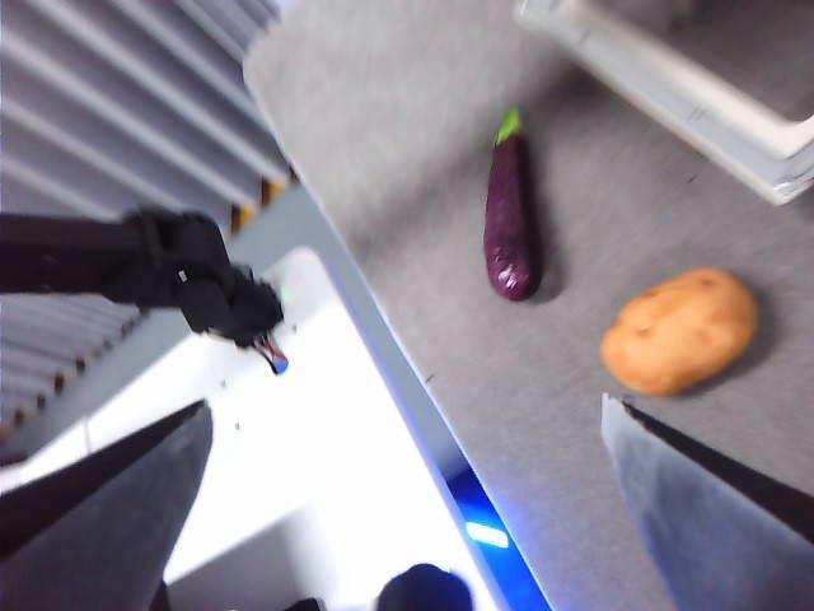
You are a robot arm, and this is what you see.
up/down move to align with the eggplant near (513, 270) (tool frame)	5.7 cm down
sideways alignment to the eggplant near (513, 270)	7.1 cm to the right
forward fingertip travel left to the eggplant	28.6 cm
